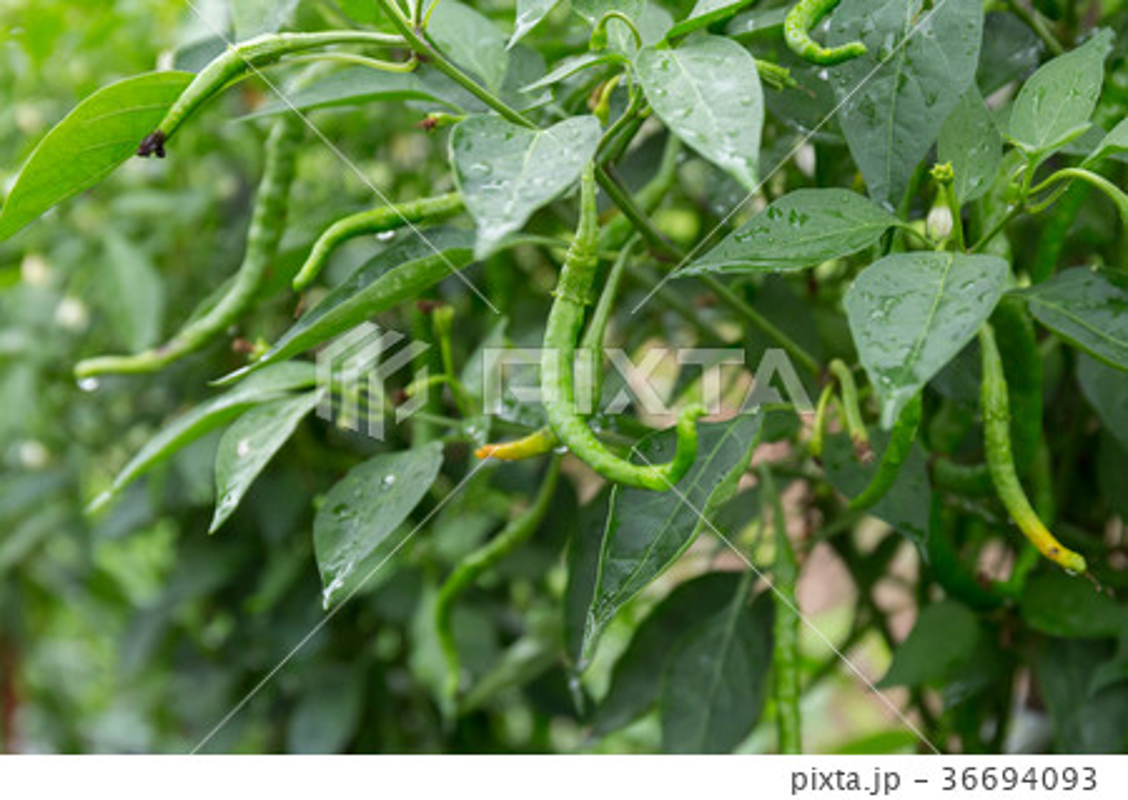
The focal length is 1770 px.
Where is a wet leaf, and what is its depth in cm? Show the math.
Pixel: (665, 515)
Edge pixels: (585, 658), (743, 415)
Apparent span = √((743 − 585)² + (658 − 415)²) = 290 px
True span ≈ 8.9 cm
Depth = focal length × true span / apparent span = 1770 × 8.9 / 290 = 54.3 cm
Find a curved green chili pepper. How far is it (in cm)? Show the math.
Pixel: (567, 359)
Edge pixels: (585, 171), (630, 485)
Apparent span = √((630 − 585)² + (485 − 171)²) = 317 px
True span ≈ 9.4 cm
Depth = focal length × true span / apparent span = 1770 × 9.4 / 317 = 52.5 cm
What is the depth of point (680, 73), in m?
0.491
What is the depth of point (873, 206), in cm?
53.8
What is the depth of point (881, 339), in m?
0.466
